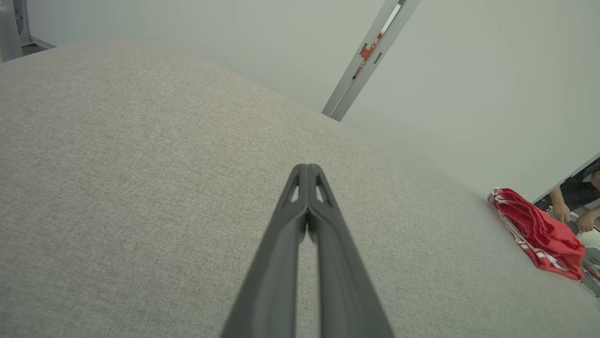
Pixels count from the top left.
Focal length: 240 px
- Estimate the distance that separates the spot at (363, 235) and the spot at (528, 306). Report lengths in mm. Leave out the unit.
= 290
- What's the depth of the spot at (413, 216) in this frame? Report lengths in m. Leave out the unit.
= 0.345
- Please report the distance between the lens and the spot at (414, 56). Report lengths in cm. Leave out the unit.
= 68.9
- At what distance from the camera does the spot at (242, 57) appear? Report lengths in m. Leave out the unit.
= 0.718
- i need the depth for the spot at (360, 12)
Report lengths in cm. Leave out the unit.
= 63.0
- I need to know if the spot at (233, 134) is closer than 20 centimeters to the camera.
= Nope.
